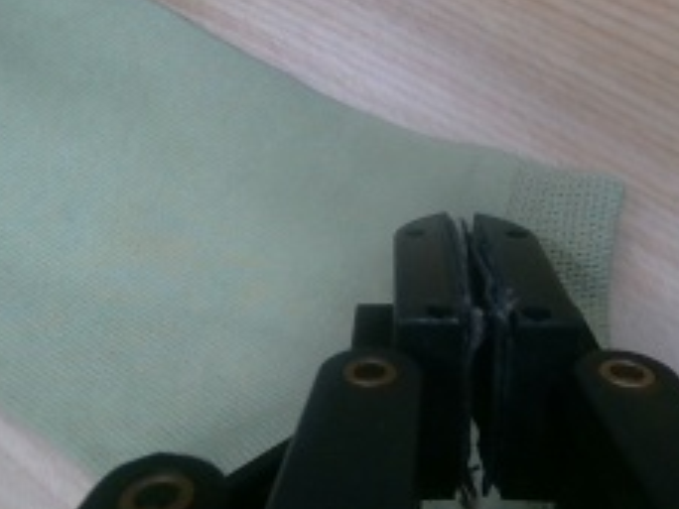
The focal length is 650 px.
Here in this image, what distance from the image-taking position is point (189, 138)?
0.129 meters

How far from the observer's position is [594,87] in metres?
0.120

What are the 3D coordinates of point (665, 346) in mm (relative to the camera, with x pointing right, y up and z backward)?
(56, -16, -106)

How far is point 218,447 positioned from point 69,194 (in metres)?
0.057

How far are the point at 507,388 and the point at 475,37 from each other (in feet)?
0.257

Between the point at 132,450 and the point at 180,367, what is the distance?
0.016 meters

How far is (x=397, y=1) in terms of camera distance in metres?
0.130

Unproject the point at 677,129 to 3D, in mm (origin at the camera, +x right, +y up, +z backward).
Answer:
(63, 23, -116)

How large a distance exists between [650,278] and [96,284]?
0.100 metres

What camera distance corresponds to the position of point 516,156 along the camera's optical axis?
0.118 meters

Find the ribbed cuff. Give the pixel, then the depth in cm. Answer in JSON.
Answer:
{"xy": [564, 206], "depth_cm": 11.4}

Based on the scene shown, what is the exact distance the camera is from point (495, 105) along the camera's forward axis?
122 mm

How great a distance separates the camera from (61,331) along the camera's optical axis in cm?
12.2

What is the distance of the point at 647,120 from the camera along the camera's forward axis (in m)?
0.117

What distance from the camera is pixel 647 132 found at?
0.382 feet
